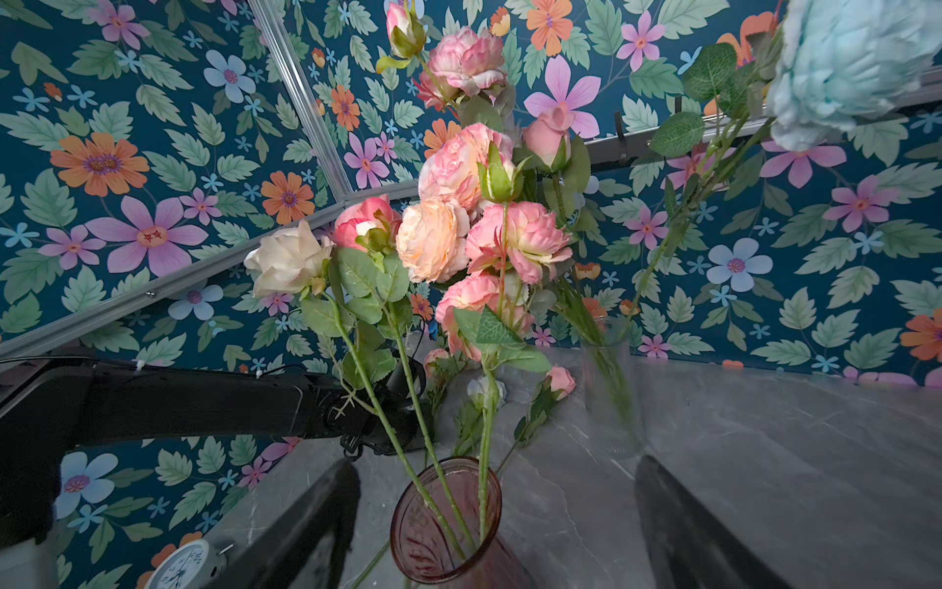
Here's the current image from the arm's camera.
### Using a heat-style depth colormap where near is light and far is dark, would the pink rose near (x=433, y=229) or the vase near (x=613, y=403) be the darker patch? Answer the vase near (x=613, y=403) or the pink rose near (x=433, y=229).
the vase

### A pointer held at the vase near (x=613, y=403) should indicate the pink rose near (x=433, y=229). Which way in the image does it aim horizontally, right or left?
left

### Would a small rightward shift of the gripper, as seen by the wrist camera, take it away from or toward the pink rose near (x=433, y=229)?
away from

### Turned upside down by a half turn, would the image show the vase near (x=613, y=403) in its right half?
no

